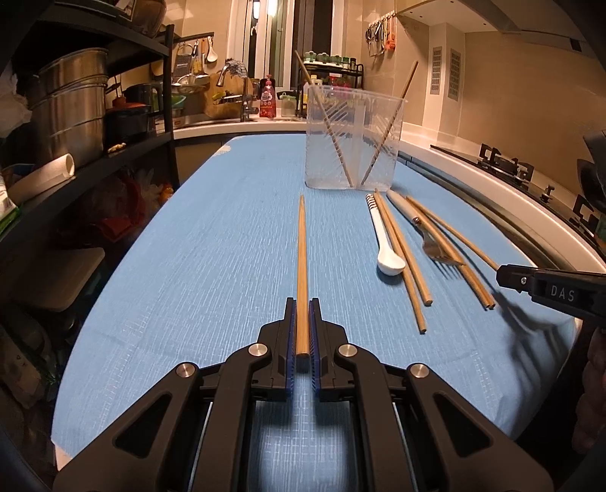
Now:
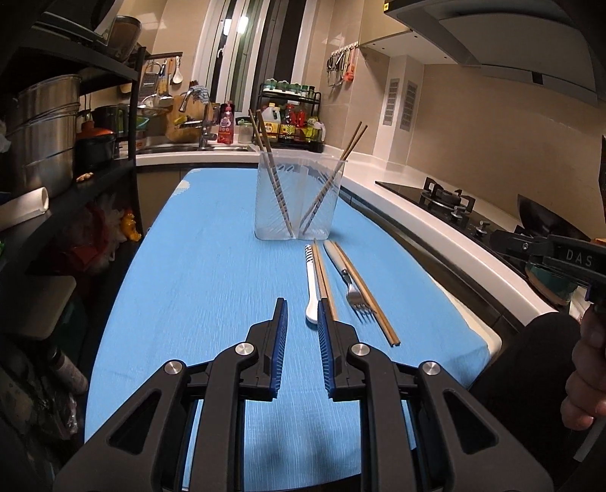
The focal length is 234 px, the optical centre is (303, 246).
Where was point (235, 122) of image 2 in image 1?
[276, 96]
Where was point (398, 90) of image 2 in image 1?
[442, 58]
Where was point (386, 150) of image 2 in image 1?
[436, 120]
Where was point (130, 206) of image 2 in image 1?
[169, 181]
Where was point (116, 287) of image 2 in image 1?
hidden
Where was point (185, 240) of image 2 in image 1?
[222, 190]
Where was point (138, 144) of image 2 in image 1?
[175, 122]
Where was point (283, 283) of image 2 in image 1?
[343, 229]
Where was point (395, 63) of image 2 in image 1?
[435, 31]
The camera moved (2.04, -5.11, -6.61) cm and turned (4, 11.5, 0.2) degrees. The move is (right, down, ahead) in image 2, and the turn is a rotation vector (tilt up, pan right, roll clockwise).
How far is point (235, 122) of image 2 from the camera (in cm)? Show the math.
Same point in image 1: (276, 96)
Lens distortion: too large to triangulate
Depth by eye ≈ 134.0 cm
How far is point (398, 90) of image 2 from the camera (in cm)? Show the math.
Same point in image 1: (442, 58)
Lens distortion: too large to triangulate
Depth by eye ≈ 98.9 cm
